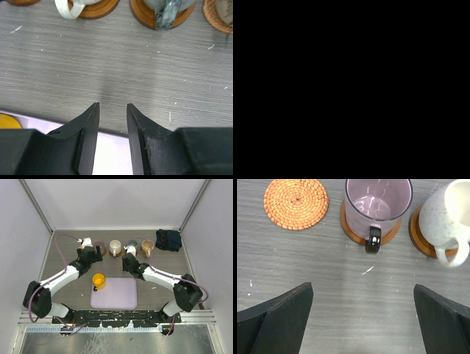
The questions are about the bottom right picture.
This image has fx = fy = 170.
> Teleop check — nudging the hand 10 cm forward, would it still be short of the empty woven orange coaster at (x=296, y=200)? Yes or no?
yes
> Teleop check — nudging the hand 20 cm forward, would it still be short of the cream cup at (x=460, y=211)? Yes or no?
no
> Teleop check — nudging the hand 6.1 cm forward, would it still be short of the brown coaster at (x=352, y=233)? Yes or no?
yes
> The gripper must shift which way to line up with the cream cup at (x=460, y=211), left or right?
right
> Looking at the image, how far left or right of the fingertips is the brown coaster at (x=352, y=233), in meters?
0.02 m left
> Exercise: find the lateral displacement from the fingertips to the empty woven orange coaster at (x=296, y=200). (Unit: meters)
0.12 m left
